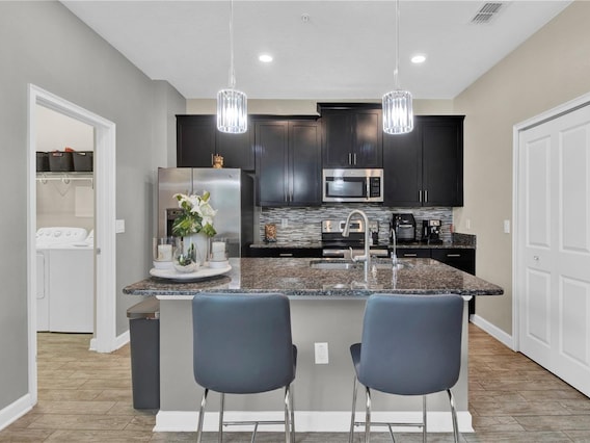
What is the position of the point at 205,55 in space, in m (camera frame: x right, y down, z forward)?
(-0.84, -1.55, 3.59)

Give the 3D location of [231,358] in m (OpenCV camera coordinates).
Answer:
(-0.26, 0.57, 1.60)

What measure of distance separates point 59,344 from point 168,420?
6.96 feet

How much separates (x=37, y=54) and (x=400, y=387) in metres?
2.95

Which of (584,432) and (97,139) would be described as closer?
(584,432)

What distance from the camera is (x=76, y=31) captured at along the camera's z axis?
2967mm

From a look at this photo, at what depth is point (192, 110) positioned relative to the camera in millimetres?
4938

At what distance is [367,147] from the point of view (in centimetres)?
463

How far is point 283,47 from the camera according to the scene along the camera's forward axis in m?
3.38

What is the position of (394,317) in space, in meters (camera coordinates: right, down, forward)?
(0.40, 0.39, 1.51)

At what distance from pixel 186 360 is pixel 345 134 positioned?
3309 mm

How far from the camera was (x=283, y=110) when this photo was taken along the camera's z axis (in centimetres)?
491

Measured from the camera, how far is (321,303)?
2.16 meters

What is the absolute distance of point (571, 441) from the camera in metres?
2.04

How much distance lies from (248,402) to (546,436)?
1.69m

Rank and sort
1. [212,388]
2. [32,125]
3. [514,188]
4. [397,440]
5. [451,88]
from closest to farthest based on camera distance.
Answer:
[212,388] → [397,440] → [32,125] → [514,188] → [451,88]

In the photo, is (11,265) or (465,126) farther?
(465,126)

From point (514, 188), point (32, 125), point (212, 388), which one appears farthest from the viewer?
point (514, 188)

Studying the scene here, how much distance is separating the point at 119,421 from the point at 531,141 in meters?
3.69

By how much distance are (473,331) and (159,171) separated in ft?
12.1

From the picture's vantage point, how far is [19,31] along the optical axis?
7.90 ft

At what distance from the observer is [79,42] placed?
3005mm

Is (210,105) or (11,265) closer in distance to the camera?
(11,265)
